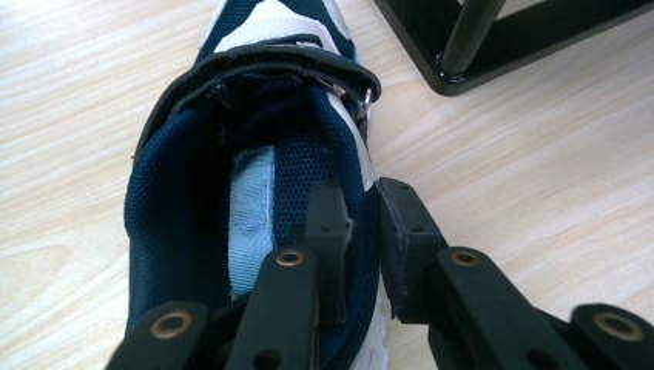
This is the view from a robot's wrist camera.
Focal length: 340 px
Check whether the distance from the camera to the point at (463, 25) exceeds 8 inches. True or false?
False
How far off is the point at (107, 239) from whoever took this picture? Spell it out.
Seven inches
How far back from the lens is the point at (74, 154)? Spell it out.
Eight inches
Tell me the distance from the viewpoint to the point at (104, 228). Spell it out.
Seven inches
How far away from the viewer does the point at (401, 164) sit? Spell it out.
Seven inches
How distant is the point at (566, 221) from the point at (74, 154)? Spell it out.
Eleven inches
